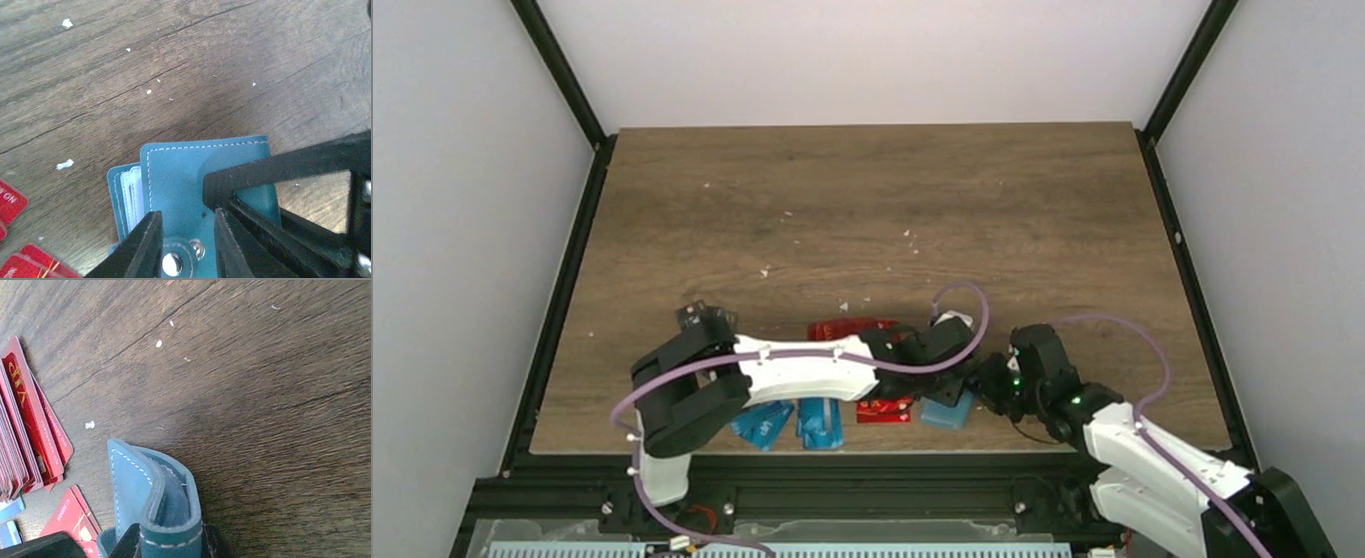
the card holder @ (141, 489) depth from viewpoint ... 9.5 cm.
distance between point (100, 315) and the card holder @ (141, 489) ... 7.7 cm.
point (55, 426) depth (from camera) ... 17.5 cm.
farther from camera (point (100, 315) vs point (217, 323)) ... Point (100, 315).
far object point (43, 445) vs point (212, 527) ... Point (43, 445).
depth reading for point (208, 465) ... 10.9 cm.
viewer distance to point (46, 548) ... 10.2 cm.
point (208, 465) → point (43, 445) length ... 11.9 cm.
